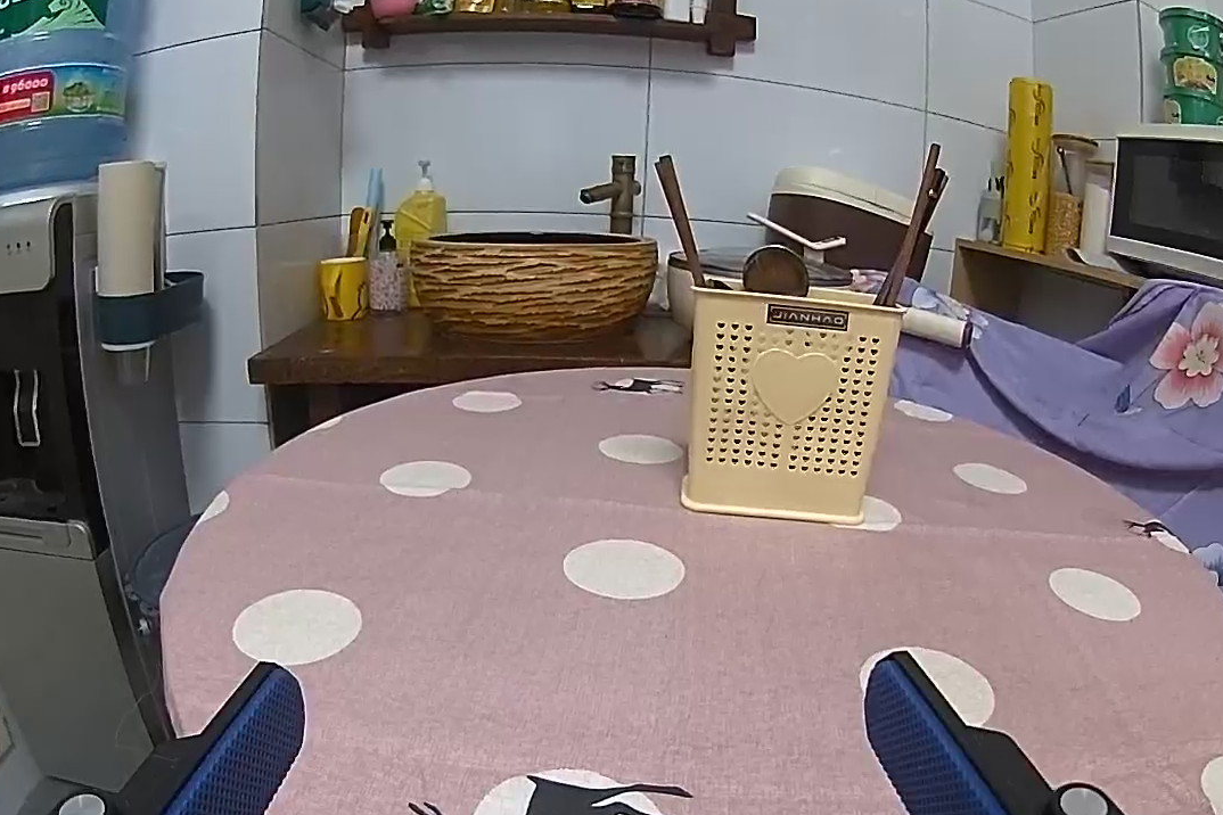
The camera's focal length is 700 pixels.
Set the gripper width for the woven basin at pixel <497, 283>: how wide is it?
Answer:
For the woven basin at pixel <497, 283>, the width is 0.147 m.
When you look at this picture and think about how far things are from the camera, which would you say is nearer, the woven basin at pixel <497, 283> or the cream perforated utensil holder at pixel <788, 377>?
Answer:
Measured from the camera, the closer of the woven basin at pixel <497, 283> and the cream perforated utensil holder at pixel <788, 377> is the cream perforated utensil holder.
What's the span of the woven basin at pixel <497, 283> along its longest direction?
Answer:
The overall length of the woven basin at pixel <497, 283> works out to 0.347 m.
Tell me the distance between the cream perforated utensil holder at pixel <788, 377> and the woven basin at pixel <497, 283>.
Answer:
The Euclidean distance from the cream perforated utensil holder at pixel <788, 377> to the woven basin at pixel <497, 283> measures 0.561 m.
